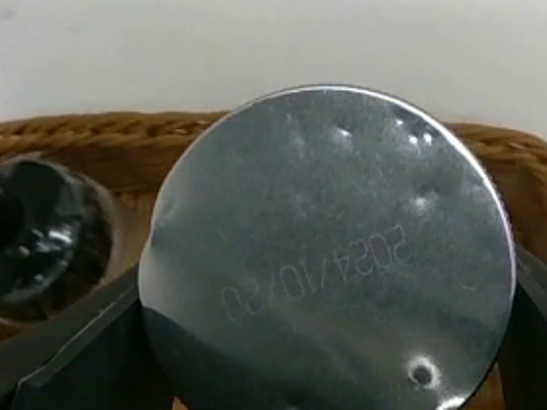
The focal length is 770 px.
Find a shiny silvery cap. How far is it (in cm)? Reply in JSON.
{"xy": [328, 263], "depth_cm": 11.8}
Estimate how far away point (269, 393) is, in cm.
11.4
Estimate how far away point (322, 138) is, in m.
0.123
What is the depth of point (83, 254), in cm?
27.8
